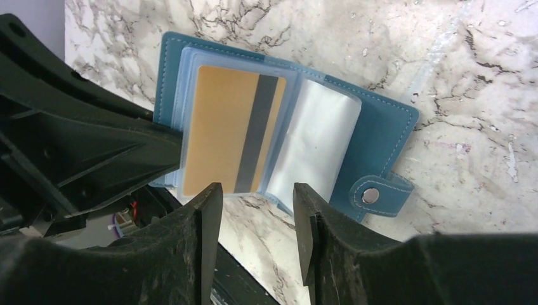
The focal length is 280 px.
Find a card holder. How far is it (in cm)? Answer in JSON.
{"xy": [283, 126], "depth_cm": 17.8}
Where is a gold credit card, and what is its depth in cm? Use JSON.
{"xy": [238, 95], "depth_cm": 15.7}
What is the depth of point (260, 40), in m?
0.21
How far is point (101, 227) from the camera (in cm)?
46.2
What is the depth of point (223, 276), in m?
0.30
